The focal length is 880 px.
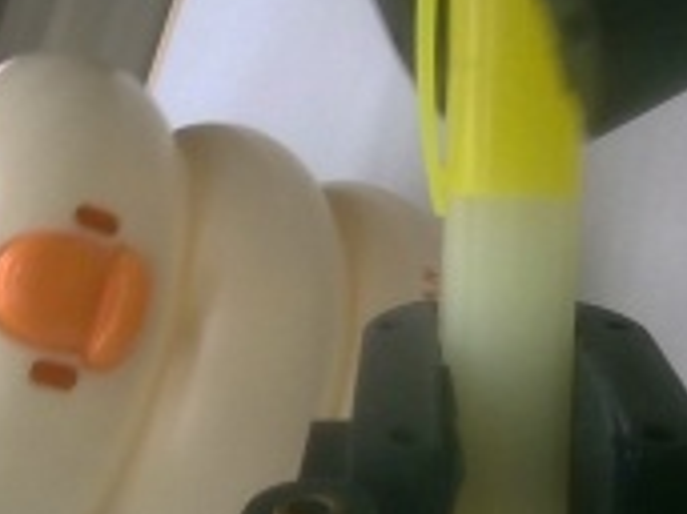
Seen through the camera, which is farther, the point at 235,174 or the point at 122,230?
the point at 235,174

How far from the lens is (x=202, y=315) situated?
5.53 inches

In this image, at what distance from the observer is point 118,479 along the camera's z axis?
0.454ft

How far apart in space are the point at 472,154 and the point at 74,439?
77 mm

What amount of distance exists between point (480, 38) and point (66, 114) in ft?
0.265

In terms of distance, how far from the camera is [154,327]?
0.132 metres

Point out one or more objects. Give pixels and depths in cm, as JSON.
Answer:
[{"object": "cup", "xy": [62, 423], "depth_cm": 12.6}]

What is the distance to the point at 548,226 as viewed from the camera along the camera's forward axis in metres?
0.084

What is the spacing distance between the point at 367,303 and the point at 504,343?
74 mm

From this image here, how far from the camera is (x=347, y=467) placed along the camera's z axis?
0.081m

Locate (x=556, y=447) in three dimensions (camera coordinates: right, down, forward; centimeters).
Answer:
(2.3, 2.0, 8.9)

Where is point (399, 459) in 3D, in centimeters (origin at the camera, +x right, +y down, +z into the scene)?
(0.5, 1.8, 7.5)

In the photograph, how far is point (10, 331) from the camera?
4.80 inches

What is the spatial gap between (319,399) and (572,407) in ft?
0.214

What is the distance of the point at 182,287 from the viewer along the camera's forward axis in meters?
0.141

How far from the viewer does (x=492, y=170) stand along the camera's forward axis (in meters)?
0.083

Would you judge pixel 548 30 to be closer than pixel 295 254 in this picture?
Yes

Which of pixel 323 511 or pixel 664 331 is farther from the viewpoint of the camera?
pixel 664 331
